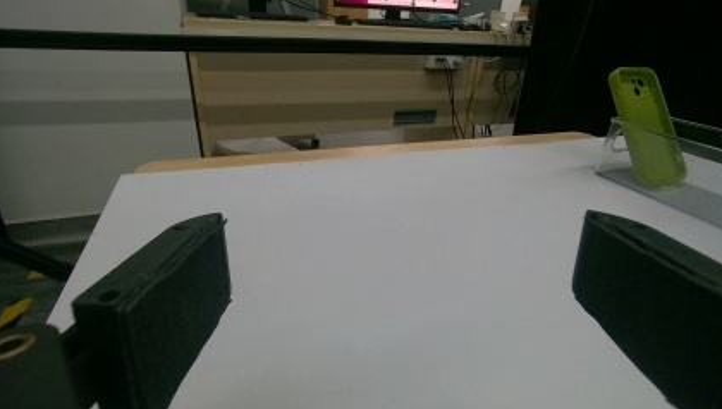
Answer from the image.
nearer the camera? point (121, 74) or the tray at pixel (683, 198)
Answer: It looks like the tray at pixel (683, 198) is nearer.
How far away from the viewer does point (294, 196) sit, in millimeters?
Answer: I'd estimate 387 mm.
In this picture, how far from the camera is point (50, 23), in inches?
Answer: 42.2 in from the camera.
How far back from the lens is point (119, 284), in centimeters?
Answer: Approximately 6.2 cm.
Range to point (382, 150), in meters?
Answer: Its depth is about 0.591 m.
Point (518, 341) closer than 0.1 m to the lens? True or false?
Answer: False.
